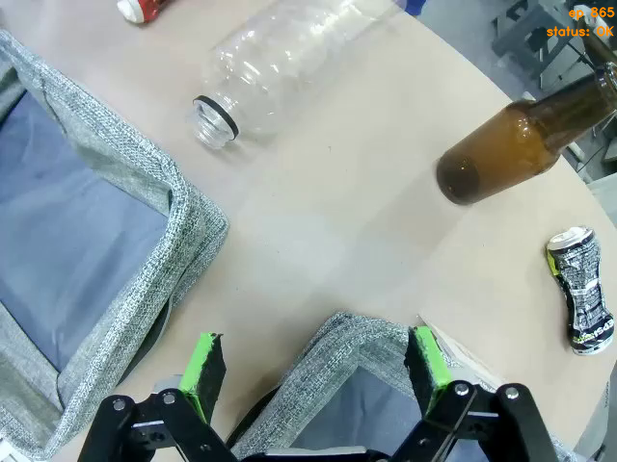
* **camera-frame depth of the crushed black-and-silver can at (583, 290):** 26.9 cm
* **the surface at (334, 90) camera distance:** 29.5 cm
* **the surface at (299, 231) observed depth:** 27.2 cm
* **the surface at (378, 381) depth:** 25.6 cm
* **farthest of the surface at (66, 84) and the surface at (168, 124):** the surface at (168, 124)
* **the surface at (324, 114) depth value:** 29.0 cm
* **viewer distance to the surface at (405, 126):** 30.0 cm
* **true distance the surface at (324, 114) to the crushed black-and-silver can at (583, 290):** 30.6 cm
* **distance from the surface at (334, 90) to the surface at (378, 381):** 25.1 cm
